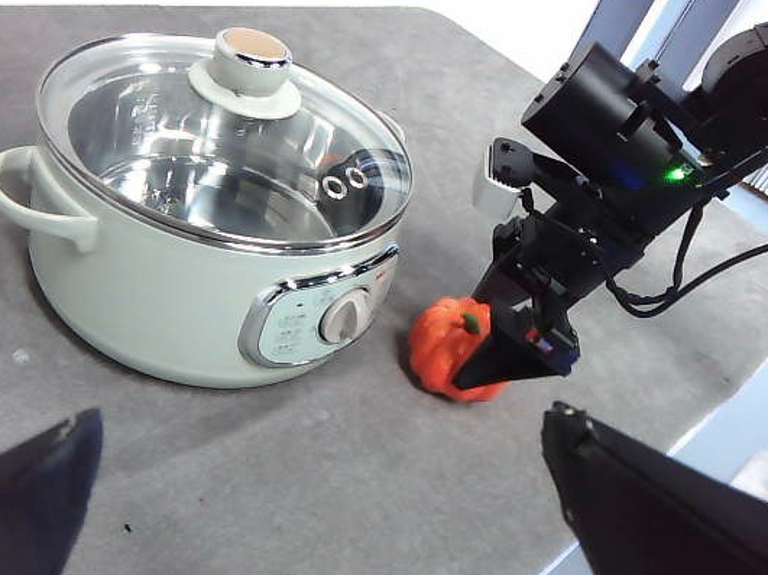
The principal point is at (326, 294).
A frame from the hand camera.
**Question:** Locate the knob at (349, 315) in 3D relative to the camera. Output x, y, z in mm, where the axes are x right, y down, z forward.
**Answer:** (14, 13, 400)

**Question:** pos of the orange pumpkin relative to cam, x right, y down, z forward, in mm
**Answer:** (87, 30, 473)

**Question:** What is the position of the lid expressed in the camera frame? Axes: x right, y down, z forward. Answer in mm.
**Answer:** (-54, -112, 388)

